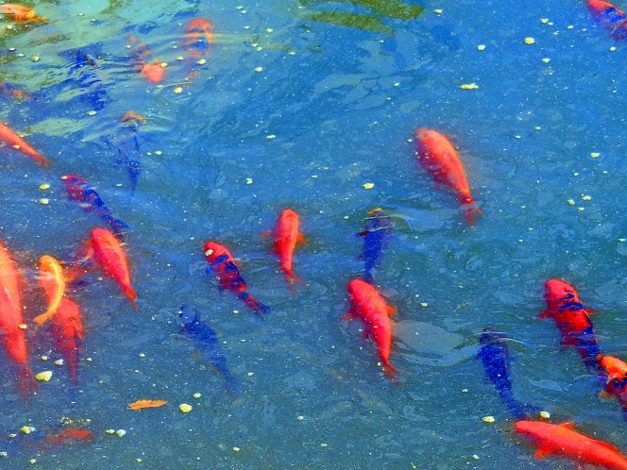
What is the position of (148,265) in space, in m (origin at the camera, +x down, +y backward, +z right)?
(0.20, -5.53, -1.07)

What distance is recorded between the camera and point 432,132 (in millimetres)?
6294

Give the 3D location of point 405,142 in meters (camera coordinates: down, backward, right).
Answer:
(-0.68, -6.37, 0.67)

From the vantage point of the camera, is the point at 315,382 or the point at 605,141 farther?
the point at 605,141

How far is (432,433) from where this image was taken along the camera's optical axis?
4.60m

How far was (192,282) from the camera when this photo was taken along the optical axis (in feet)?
17.7

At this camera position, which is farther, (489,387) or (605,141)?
(605,141)

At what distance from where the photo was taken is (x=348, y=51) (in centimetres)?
717

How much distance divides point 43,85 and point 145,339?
115 inches

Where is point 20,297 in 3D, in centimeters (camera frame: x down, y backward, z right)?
(39, -531, -184)

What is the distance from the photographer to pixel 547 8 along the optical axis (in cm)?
748

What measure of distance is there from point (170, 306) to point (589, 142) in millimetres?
3228

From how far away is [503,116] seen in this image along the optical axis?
6.51m

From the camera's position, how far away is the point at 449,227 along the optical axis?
18.9ft

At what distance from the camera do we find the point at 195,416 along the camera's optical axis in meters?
4.68

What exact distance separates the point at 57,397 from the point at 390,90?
3.55 metres

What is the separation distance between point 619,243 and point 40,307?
370cm

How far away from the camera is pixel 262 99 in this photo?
6781 mm

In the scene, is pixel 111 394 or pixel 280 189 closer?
pixel 111 394

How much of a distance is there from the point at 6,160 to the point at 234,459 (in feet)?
10.3

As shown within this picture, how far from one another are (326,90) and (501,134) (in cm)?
142
